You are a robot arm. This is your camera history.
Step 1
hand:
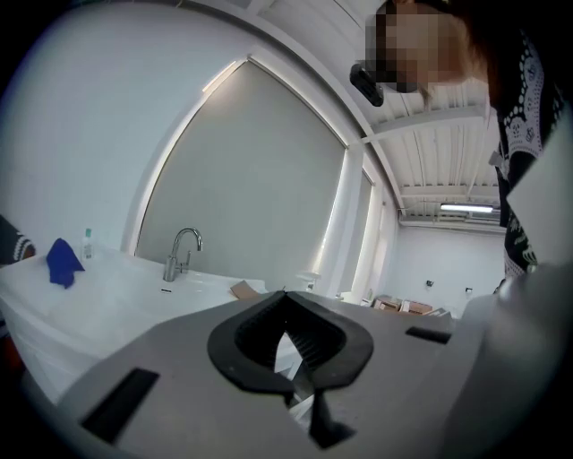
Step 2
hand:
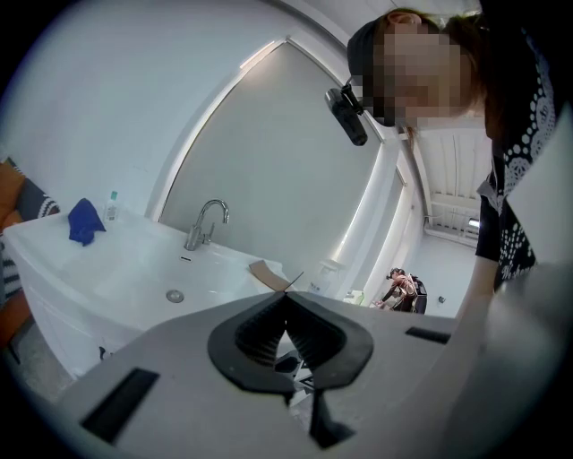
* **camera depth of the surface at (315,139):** 1.0 meters
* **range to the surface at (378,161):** 1.4 meters
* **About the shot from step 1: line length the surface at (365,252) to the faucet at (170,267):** 2.5 meters
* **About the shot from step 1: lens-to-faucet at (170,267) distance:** 0.5 meters
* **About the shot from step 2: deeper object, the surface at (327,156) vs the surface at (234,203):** the surface at (327,156)
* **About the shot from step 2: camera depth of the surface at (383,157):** 1.4 meters
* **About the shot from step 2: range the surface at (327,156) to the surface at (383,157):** 1.0 meters
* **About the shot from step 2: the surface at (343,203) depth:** 1.3 meters
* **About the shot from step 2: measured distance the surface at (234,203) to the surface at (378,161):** 1.7 meters
